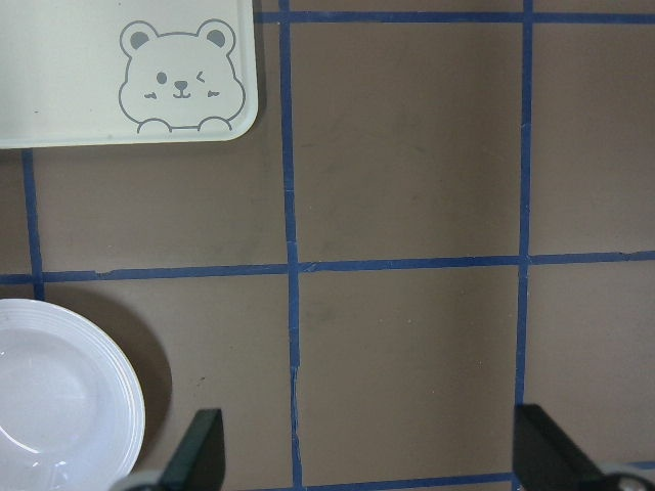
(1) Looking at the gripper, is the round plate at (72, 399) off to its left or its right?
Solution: left
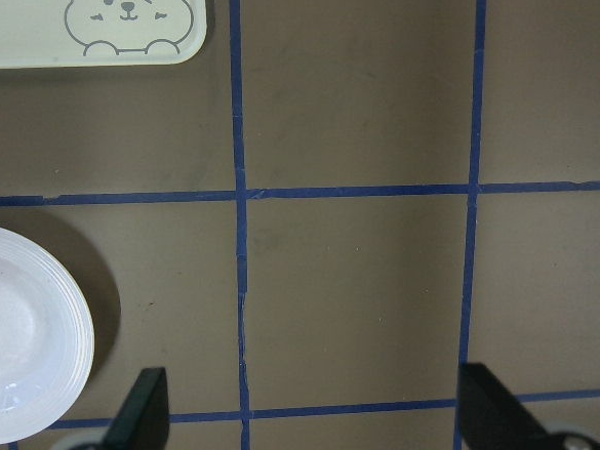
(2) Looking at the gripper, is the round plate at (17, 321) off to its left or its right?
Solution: left
